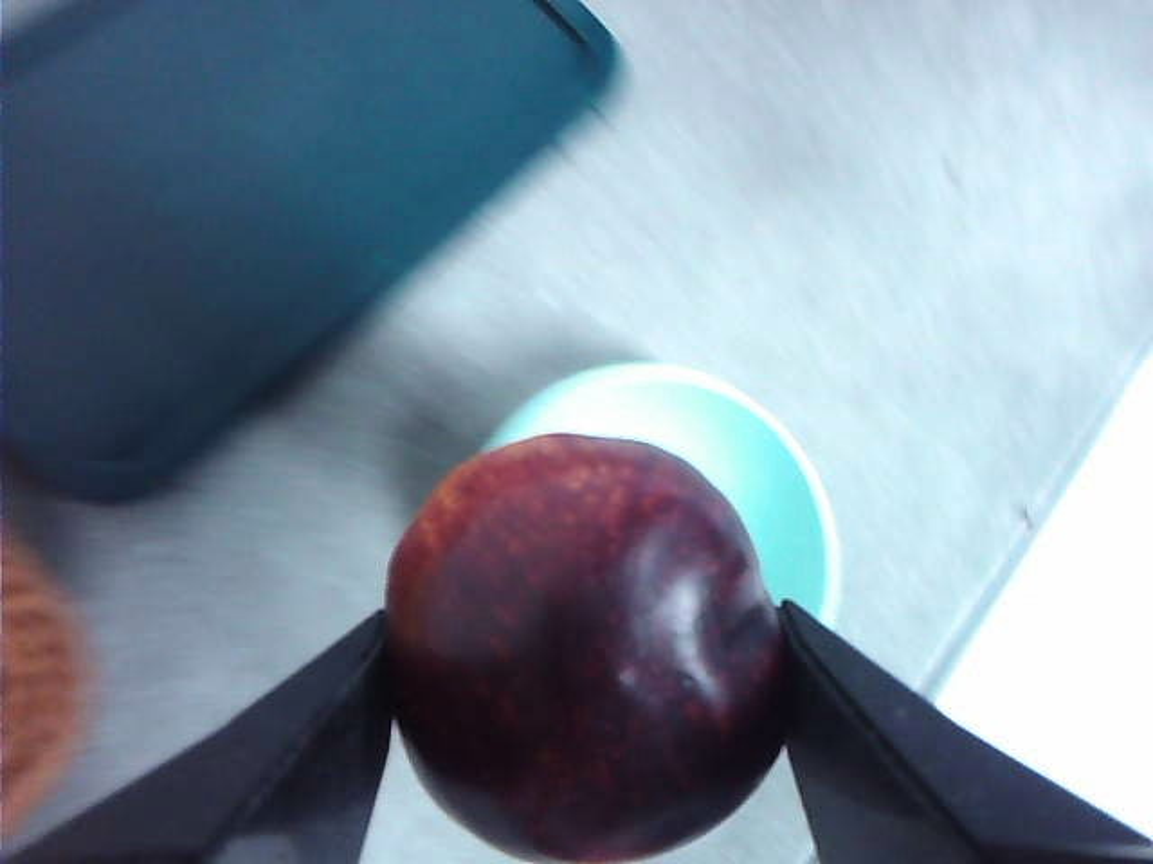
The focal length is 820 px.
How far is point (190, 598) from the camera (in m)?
0.269
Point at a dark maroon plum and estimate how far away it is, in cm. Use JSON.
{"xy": [586, 648], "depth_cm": 9.4}
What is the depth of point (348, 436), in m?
0.293
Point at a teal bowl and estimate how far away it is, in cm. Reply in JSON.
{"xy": [674, 409], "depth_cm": 29.4}
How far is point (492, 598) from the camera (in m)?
0.097
